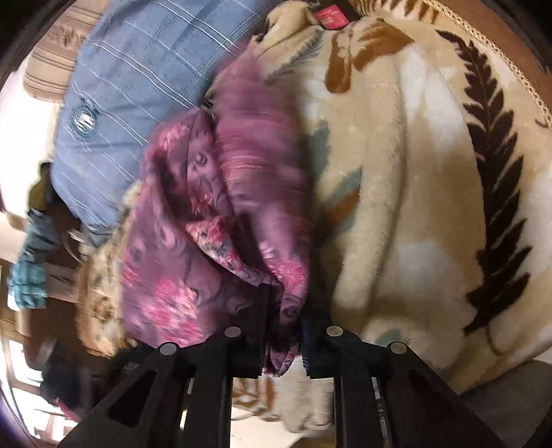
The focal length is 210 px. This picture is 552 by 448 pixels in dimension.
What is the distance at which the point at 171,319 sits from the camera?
0.134 metres

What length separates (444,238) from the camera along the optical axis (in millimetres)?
79

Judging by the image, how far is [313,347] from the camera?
0.244ft

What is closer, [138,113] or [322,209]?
[322,209]

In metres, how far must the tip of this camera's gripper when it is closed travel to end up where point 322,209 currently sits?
0.059

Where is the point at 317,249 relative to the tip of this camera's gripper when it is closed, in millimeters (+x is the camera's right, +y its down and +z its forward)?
(23, -28, 1)

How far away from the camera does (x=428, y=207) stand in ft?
0.281

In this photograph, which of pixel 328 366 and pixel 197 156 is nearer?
pixel 328 366

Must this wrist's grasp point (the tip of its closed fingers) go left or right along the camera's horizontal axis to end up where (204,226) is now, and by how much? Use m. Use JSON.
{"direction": "left", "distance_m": 0.045}

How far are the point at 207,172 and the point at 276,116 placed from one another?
62mm

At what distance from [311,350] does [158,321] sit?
131 mm

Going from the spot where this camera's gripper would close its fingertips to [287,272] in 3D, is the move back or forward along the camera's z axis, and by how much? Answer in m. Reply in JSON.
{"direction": "back", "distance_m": 0.022}

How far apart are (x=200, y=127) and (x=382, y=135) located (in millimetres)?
131

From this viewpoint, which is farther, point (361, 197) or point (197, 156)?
point (197, 156)

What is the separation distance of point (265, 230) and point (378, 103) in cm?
10.1

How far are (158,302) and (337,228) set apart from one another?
139 millimetres

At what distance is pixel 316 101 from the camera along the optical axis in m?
0.148

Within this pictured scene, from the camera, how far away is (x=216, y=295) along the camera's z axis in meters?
0.115

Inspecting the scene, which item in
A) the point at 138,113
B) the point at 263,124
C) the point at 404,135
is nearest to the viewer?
the point at 404,135

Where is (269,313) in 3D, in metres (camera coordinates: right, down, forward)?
(-0.005, 0.037, 0.096)

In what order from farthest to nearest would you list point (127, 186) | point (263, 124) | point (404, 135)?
point (127, 186), point (263, 124), point (404, 135)

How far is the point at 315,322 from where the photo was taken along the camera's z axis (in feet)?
0.279

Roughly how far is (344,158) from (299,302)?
92 millimetres

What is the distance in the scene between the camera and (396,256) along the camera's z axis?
3.74 inches

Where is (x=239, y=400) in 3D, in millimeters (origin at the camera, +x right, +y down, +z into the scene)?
(-37, 154, 151)

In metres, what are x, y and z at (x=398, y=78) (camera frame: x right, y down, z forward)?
(0.069, -0.091, 0.082)

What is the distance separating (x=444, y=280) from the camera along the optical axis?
0.076 metres
